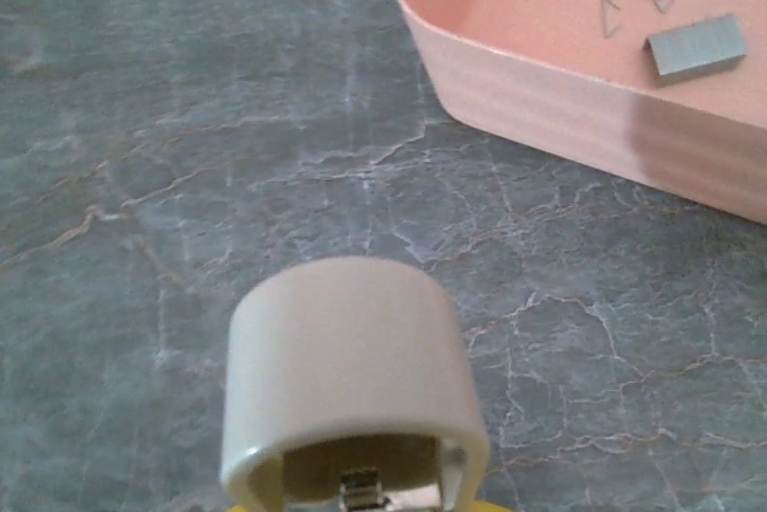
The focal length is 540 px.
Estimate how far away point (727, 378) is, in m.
0.127
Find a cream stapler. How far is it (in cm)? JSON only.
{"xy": [357, 371], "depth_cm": 5.0}
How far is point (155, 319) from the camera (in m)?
0.155
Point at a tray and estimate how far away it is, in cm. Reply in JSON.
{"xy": [611, 117], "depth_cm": 11.2}
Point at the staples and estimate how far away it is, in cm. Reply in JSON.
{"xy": [696, 45], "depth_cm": 13.8}
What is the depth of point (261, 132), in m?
0.162
